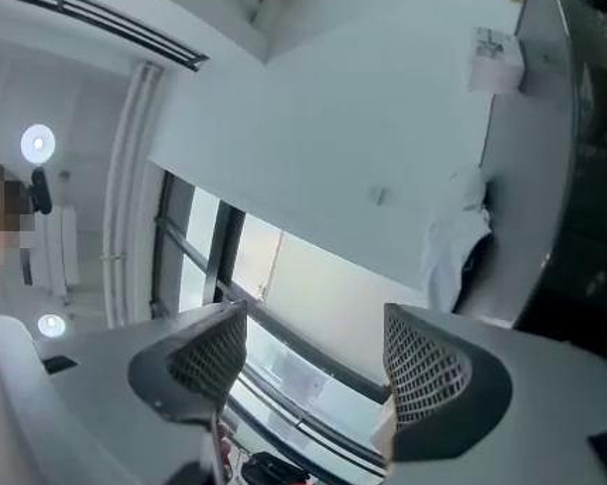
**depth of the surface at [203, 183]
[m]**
~1.869m

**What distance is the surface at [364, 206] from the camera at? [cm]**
~108.2cm

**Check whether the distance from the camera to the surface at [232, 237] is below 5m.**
yes

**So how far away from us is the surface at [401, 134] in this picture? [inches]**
~36.4in

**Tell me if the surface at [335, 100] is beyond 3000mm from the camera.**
no

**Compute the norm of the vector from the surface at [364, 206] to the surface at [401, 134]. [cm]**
~42.1cm

